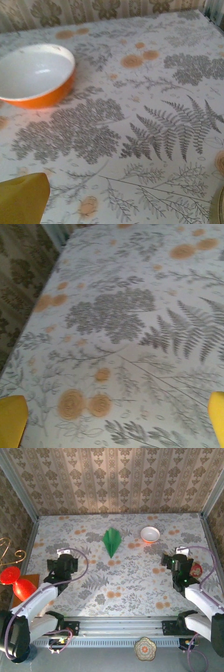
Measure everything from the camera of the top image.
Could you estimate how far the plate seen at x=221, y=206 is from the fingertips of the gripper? 11.9 centimetres
